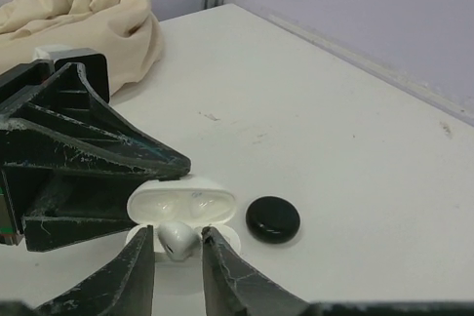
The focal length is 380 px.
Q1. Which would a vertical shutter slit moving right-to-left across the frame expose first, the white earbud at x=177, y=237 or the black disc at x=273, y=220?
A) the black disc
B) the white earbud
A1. A

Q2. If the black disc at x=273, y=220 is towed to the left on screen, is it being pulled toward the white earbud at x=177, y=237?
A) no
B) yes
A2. B

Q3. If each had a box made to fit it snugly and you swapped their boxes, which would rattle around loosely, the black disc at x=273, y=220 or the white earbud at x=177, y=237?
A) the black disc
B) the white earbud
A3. B

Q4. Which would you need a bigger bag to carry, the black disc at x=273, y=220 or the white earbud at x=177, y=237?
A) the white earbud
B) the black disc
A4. B

